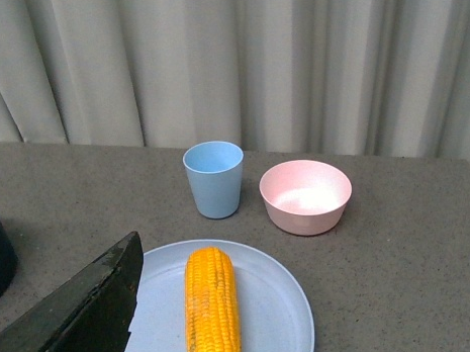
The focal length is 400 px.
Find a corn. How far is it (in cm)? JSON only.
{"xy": [212, 338], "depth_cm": 32.8}
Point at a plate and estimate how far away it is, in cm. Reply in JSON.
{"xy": [278, 333], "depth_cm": 37.7}
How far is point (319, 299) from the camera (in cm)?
42.2
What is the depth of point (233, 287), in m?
0.385
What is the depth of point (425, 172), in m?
0.631
